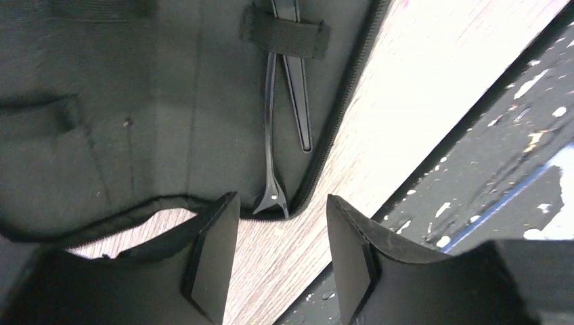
Of the spot at pixel (x=168, y=93) and the spot at pixel (x=183, y=157), the lower depth value goes to the spot at pixel (x=168, y=93).
From the viewpoint of this photo, the spot at pixel (x=320, y=118) is 17.5 centimetres away.
The depth of the spot at pixel (x=270, y=186) is 19.9 centimetres.
